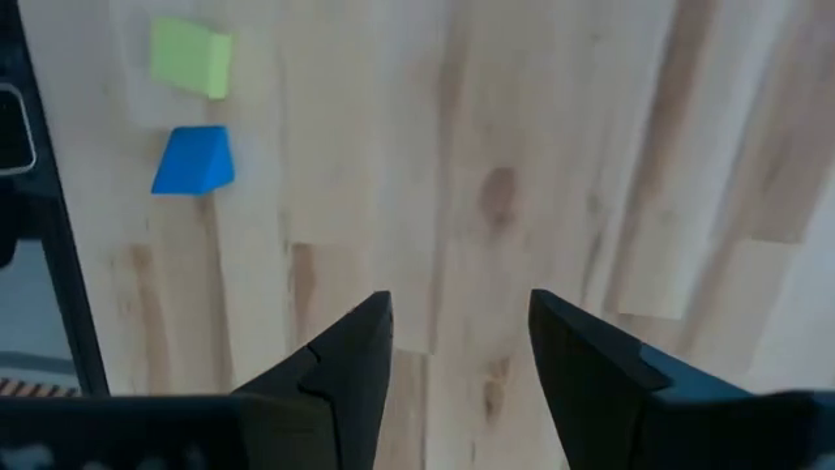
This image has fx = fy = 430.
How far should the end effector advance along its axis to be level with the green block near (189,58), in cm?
It's 13.3 centimeters.
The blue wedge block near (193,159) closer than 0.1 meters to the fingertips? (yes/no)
No.
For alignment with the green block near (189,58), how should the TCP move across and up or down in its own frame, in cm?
Move 13.0 centimeters to the left and 6.5 centimeters up.
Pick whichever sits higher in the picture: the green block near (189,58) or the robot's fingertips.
The green block near (189,58) is higher in the picture.
